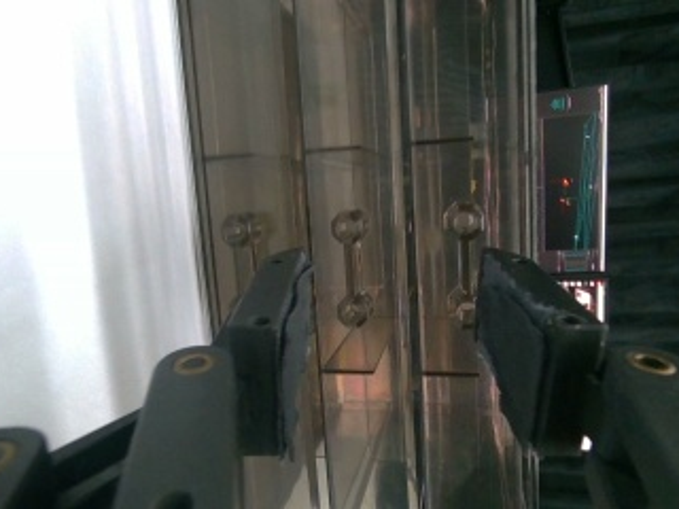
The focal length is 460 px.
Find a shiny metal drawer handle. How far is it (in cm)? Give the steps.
Pixel: (349, 221)
Edges: (349, 210), (355, 325)
Size in pixels = √((355 - 349)² + (325 - 210)²) = 115 px
Physical size ≈ 3.4 cm
Distance = focal length · physical size / size in pixels = 460 · 3.4 / 115 = 13.6 cm
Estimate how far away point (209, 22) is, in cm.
13.7
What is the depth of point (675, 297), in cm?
209.3
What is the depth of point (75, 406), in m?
0.104
